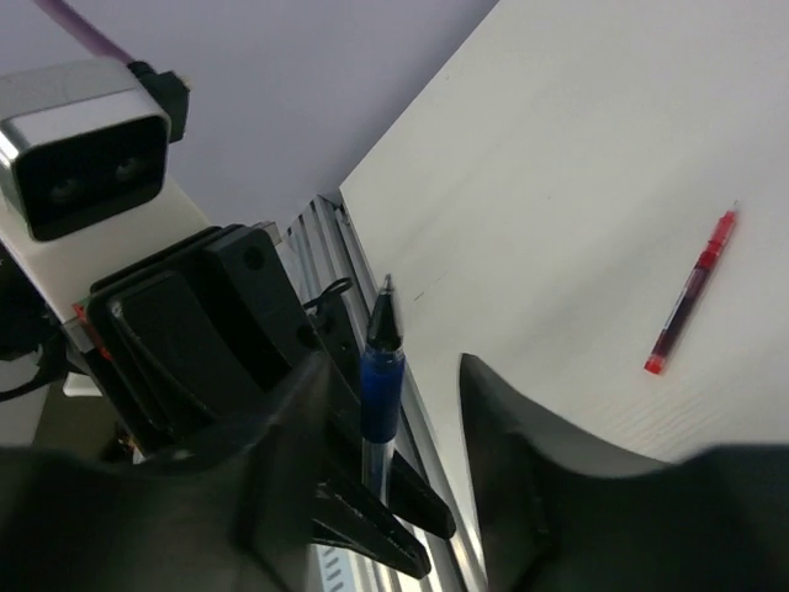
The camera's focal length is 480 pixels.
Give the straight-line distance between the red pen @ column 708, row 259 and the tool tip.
Around 26 centimeters

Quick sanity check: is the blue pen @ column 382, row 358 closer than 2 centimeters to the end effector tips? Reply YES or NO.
NO

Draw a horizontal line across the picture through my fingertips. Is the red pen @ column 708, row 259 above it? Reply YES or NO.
YES

